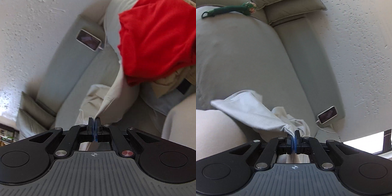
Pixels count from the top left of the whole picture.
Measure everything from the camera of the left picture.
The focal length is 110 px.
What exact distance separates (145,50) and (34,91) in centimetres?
116.6

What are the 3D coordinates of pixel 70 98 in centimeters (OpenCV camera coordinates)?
(-19.6, 0.0, 78.0)

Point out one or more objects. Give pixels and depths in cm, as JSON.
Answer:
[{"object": "red garment", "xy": [161, 42], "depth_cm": 13.9}]

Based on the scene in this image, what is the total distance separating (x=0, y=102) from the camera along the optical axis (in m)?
1.09

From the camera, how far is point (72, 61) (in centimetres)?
71.4

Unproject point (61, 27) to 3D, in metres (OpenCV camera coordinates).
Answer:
(-0.258, -0.498, 0.655)

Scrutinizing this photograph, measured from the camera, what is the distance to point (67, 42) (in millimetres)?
647

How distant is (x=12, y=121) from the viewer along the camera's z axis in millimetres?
1439

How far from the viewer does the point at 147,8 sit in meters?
0.16

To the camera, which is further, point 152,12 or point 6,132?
point 6,132

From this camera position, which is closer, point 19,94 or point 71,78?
point 71,78

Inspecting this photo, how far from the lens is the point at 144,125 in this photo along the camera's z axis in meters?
0.23

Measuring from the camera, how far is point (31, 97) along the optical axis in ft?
3.59

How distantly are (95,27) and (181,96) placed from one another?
0.59 meters

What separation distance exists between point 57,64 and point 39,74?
30.0 centimetres

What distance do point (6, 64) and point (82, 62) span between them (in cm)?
76.7

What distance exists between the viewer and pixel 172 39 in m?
0.12

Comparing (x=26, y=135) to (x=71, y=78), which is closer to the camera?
(x=71, y=78)
